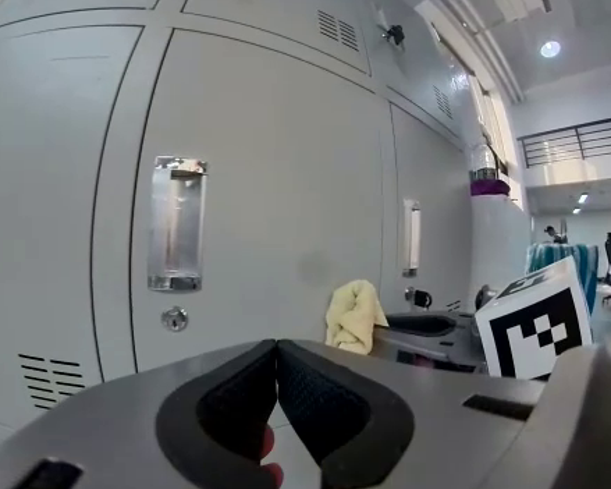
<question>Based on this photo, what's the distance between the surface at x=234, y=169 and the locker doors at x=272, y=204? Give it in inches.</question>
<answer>1.7 inches</answer>
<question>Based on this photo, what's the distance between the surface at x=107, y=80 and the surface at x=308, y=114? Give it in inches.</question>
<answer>7.6 inches</answer>
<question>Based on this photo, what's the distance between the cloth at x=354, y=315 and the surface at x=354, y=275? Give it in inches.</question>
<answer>2.1 inches</answer>
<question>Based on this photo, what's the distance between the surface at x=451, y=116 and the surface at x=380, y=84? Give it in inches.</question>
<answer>10.2 inches</answer>
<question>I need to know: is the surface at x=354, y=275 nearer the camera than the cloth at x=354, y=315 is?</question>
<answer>no</answer>
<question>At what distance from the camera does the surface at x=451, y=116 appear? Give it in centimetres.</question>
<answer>39.1 centimetres</answer>
